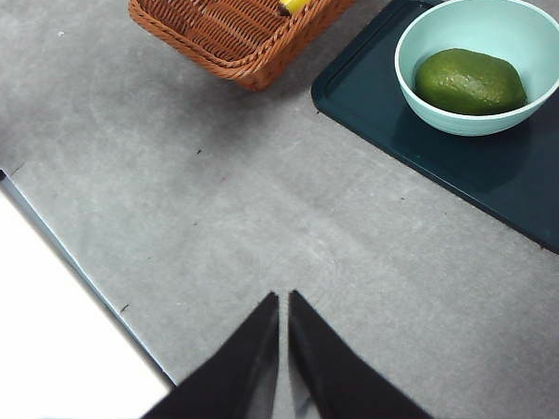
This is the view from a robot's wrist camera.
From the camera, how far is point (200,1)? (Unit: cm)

47.9 centimetres

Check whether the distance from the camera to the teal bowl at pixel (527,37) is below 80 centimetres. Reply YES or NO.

YES

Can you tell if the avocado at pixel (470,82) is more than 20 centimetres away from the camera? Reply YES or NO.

YES

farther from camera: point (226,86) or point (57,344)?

Point (226,86)

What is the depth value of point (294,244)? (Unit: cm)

35.1 centimetres

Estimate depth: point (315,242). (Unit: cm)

34.7 centimetres

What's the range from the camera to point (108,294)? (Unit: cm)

37.6 centimetres

